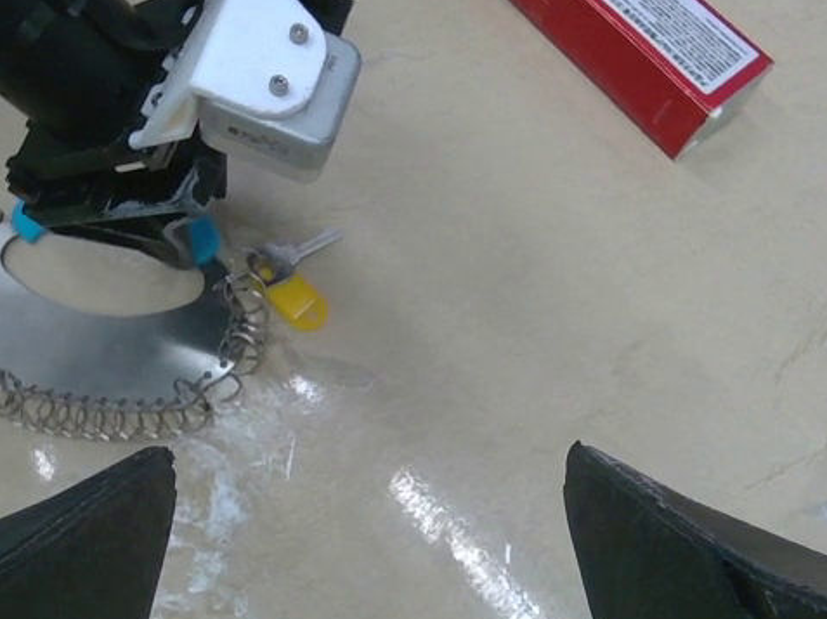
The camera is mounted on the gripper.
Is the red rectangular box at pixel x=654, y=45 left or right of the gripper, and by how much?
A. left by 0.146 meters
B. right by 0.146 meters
B
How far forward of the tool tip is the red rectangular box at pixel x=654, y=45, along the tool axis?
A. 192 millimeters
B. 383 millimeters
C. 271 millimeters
C
